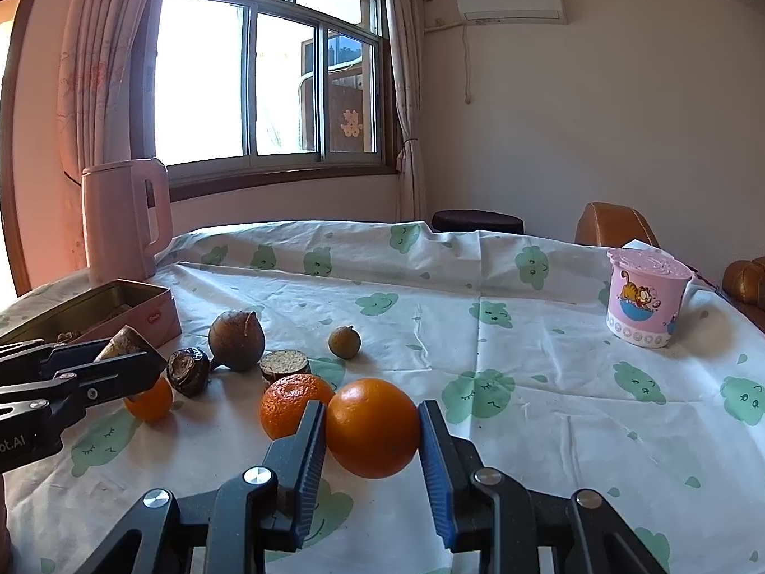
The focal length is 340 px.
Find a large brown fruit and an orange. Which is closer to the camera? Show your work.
Large brown fruit: pixel (235, 336), depth: about 24.3 cm
Orange: pixel (372, 426), depth: about 10.4 cm
Compare the depths: 10.4 < 24.3
Closer: orange
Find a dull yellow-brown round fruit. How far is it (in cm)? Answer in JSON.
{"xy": [344, 341], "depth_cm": 27.3}
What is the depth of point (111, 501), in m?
0.13
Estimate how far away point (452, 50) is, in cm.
197.2
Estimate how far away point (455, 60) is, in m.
2.00
